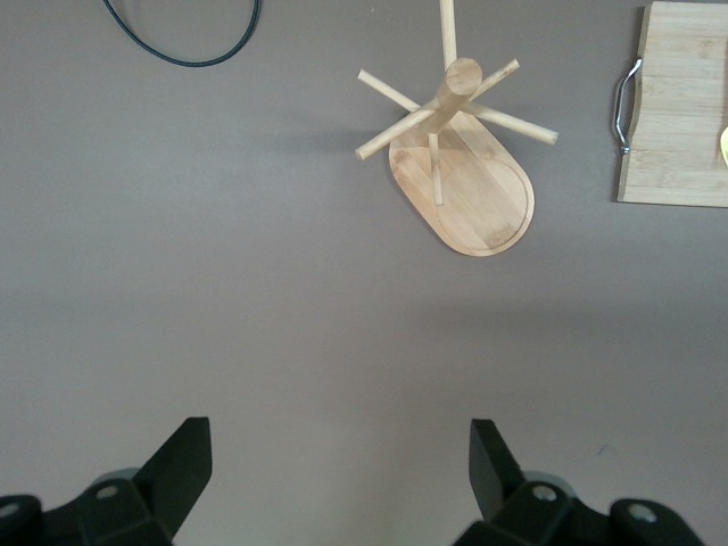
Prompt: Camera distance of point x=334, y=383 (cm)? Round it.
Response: about 64 centimeters

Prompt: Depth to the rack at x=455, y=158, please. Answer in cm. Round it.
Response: about 57 centimeters

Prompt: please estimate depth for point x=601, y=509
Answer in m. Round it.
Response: about 0.66 meters

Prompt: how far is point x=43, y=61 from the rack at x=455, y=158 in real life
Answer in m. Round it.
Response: about 0.55 meters

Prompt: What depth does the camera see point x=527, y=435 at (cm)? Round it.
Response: about 64 centimeters

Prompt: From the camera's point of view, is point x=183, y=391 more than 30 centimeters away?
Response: yep

